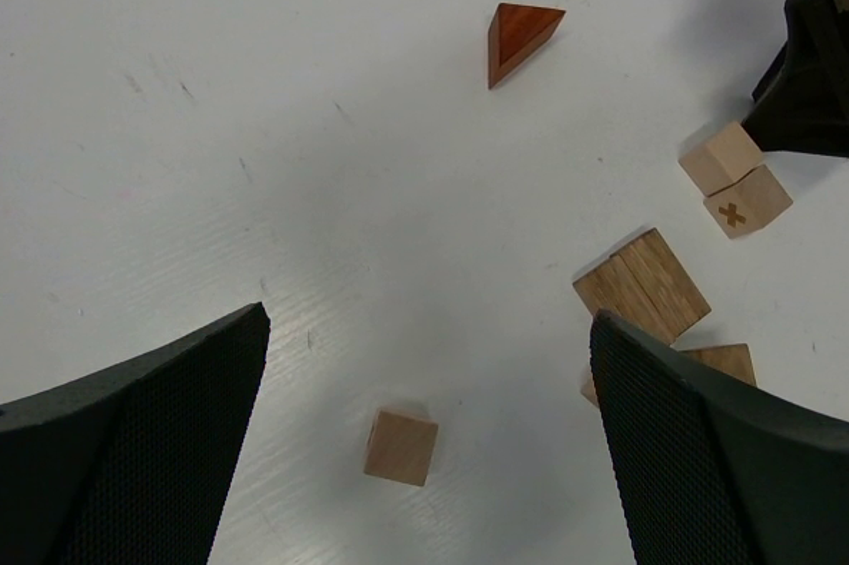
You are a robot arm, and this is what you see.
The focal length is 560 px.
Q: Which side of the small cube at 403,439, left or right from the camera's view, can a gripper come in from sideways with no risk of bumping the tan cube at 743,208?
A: left
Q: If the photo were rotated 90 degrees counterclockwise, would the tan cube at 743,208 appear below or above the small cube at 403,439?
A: above
